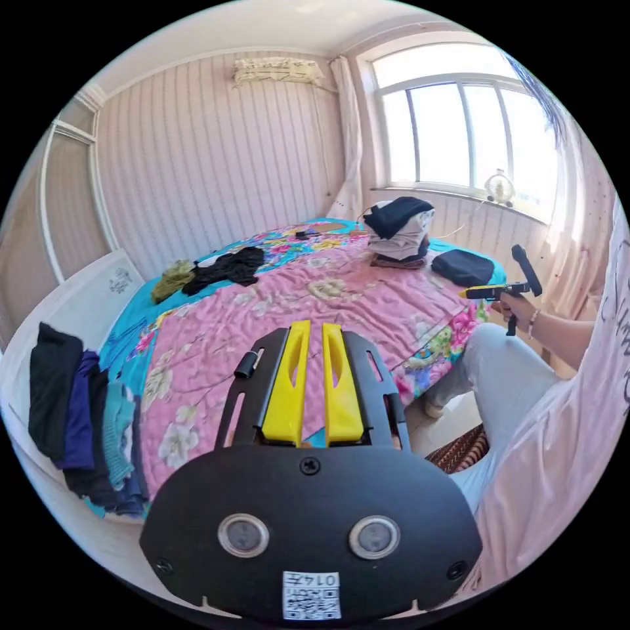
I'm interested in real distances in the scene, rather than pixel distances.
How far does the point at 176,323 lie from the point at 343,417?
993 mm

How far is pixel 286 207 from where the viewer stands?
6.606 ft

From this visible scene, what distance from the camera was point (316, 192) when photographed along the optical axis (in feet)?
6.80

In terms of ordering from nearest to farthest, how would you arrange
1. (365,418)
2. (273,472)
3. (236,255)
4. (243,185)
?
(273,472)
(365,418)
(236,255)
(243,185)

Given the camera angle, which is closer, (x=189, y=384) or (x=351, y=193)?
(x=189, y=384)

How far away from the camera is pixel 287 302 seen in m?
0.77

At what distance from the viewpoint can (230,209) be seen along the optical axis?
67.57 inches

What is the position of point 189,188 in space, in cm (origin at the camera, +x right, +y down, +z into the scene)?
(-134.6, -140.0, 136.8)

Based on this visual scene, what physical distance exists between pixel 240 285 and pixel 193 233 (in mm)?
1404

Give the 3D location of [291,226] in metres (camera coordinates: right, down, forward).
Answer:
(-0.308, -1.149, 2.054)

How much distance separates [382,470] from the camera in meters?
0.04

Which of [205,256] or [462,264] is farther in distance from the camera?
[205,256]

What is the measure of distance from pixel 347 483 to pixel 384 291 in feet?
2.42

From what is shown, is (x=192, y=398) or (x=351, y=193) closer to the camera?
(x=192, y=398)

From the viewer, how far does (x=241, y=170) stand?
1.53 meters

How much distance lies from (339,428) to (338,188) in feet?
9.24

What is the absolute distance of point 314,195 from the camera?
2.08 m

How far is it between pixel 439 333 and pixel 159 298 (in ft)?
5.36

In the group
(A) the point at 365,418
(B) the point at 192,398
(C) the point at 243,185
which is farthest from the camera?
(C) the point at 243,185

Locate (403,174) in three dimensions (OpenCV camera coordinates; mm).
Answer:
(1058, -1784, 1687)

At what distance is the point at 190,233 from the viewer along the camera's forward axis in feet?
5.33

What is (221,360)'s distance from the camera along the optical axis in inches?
21.05

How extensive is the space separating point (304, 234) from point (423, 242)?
1090 mm
